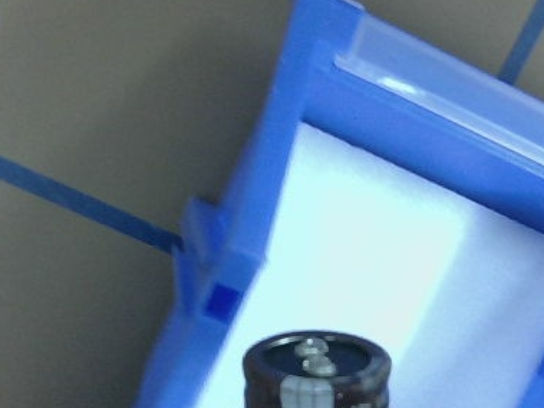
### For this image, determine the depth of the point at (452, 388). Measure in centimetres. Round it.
35

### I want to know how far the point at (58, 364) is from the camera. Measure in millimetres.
325

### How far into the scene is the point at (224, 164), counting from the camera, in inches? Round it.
13

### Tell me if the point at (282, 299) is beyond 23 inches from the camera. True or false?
False

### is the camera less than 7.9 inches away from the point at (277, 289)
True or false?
False

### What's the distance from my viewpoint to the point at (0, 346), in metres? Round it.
0.32

